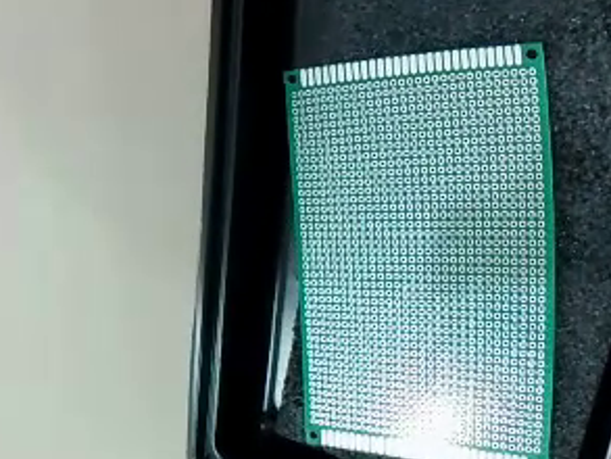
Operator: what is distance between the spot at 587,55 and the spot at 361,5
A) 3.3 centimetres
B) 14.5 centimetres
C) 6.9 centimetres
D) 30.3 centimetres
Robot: C
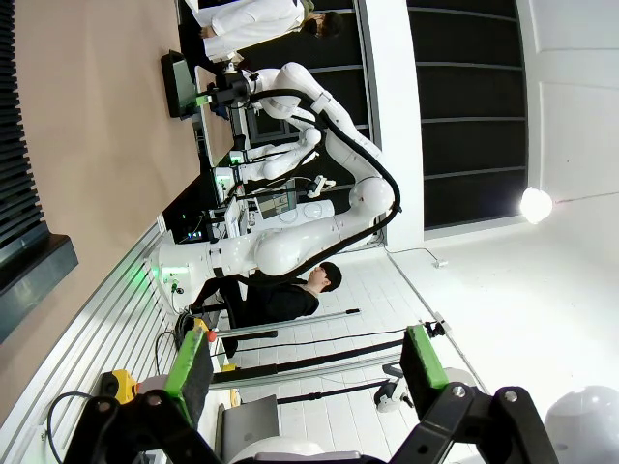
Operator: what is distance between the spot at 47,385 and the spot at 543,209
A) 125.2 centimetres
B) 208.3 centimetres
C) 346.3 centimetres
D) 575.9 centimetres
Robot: C
